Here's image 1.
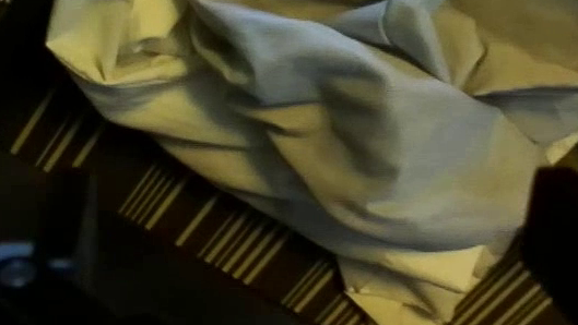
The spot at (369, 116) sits three hundred fifty-five millimetres from the camera.
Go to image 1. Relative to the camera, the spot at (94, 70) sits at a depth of three hundred sixty-one millimetres.
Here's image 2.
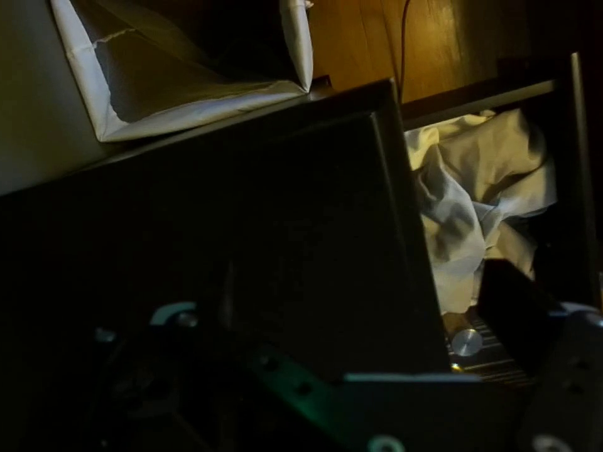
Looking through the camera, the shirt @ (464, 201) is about five hundred fifty-one millimetres away.
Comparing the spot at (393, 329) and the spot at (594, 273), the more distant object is the spot at (594, 273).
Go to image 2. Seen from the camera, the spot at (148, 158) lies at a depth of two hundred eighty-three millimetres.
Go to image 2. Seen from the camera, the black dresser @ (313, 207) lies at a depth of two hundred eighty-nine millimetres.
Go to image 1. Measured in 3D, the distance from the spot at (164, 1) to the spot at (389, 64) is one hundred three millimetres.
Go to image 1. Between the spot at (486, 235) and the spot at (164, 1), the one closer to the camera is the spot at (164, 1).
